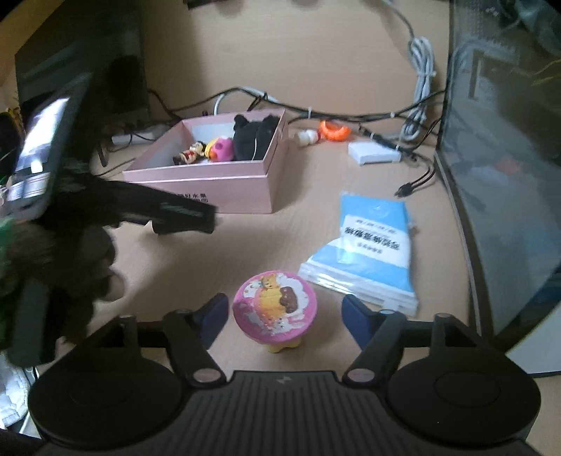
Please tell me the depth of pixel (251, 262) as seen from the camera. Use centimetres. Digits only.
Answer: 25.1
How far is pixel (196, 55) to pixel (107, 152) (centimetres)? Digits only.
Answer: 34.1
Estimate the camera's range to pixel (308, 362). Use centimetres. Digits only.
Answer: 17.6
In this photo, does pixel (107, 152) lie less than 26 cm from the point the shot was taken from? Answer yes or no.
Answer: no
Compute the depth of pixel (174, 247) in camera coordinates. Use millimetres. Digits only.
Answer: 273
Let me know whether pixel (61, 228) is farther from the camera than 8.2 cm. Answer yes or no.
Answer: yes
